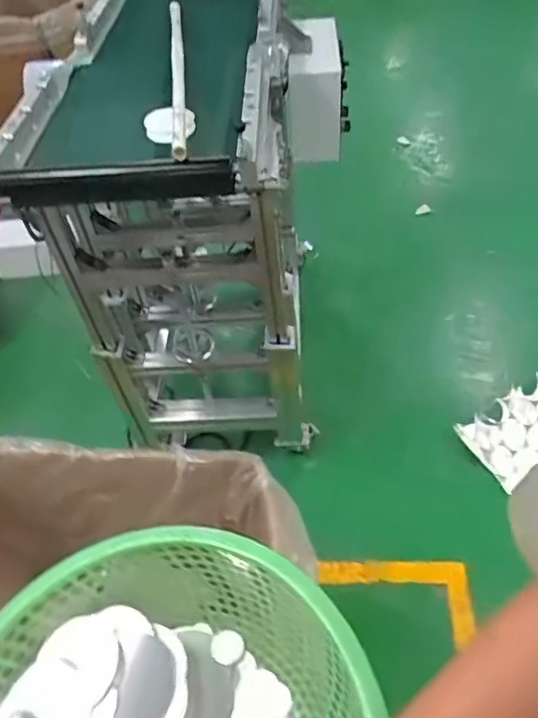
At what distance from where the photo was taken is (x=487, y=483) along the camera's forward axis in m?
1.725

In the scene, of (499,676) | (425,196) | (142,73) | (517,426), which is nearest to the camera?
(499,676)

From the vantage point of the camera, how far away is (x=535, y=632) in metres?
0.354

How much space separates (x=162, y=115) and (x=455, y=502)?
1369 mm

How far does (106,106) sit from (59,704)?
0.886 metres

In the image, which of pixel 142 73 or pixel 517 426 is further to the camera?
pixel 517 426

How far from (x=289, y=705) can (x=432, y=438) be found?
1187 millimetres

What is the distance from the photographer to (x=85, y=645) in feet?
2.180

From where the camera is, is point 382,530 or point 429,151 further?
point 429,151

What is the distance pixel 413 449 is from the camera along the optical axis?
5.697 feet

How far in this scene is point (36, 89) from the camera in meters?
1.011

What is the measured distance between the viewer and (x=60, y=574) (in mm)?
633

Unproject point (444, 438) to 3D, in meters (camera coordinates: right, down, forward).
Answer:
(0.515, 0.232, 1.725)

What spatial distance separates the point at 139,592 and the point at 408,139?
7.869 feet

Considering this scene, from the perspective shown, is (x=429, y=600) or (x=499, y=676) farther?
(x=429, y=600)

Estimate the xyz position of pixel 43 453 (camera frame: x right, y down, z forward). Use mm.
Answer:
(-327, 135, 854)

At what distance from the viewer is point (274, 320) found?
1220 mm

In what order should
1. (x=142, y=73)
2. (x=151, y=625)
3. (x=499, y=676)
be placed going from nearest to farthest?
1. (x=499, y=676)
2. (x=151, y=625)
3. (x=142, y=73)

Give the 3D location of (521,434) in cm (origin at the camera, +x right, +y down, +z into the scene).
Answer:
(66.0, 19.6, 153.4)

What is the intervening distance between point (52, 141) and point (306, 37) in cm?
67.1

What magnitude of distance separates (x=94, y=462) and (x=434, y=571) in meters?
0.910

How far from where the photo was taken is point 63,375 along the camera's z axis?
1.361m

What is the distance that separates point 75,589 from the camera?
65.7cm
